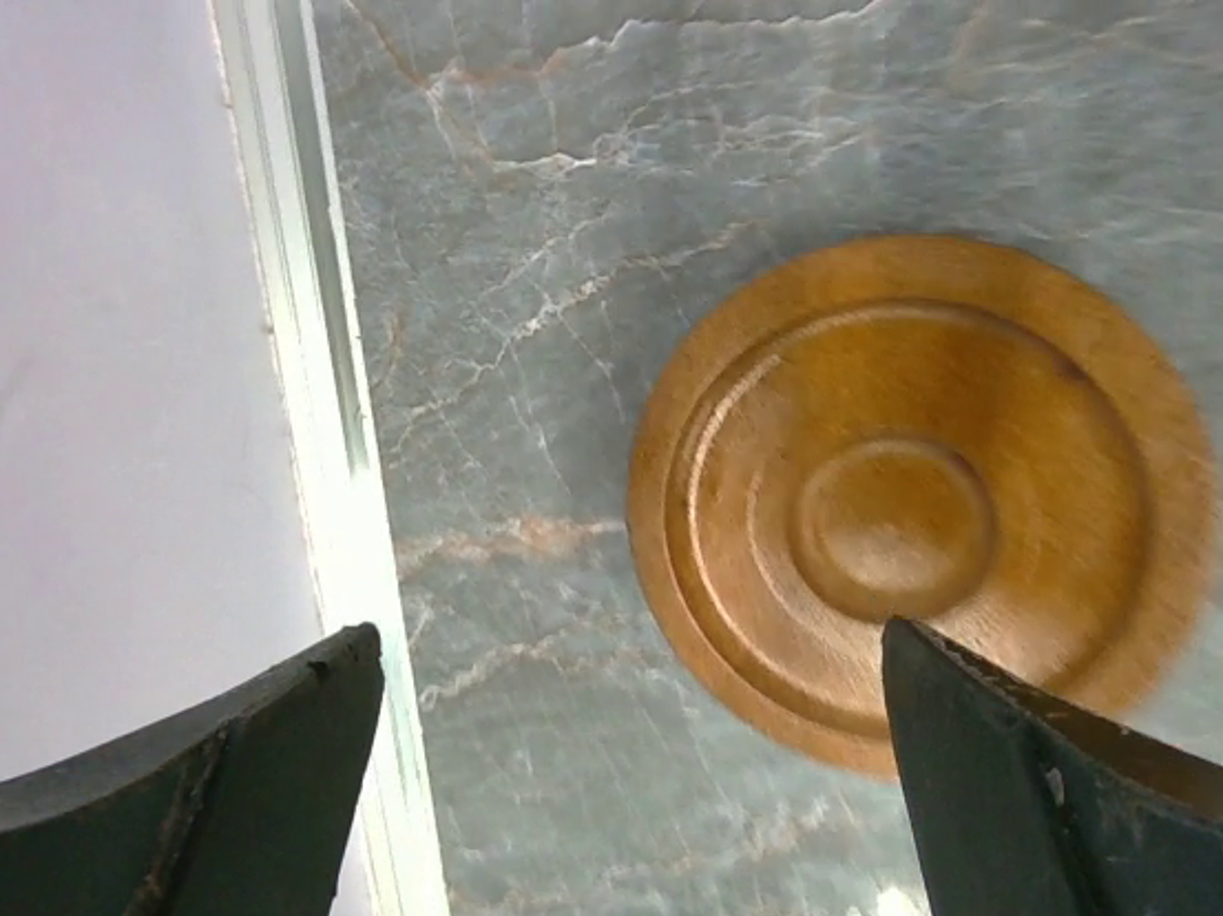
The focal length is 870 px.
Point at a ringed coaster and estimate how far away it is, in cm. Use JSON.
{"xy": [916, 425], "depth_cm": 16.2}
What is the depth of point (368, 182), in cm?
19.8
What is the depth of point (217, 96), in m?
0.209
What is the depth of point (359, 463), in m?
0.228
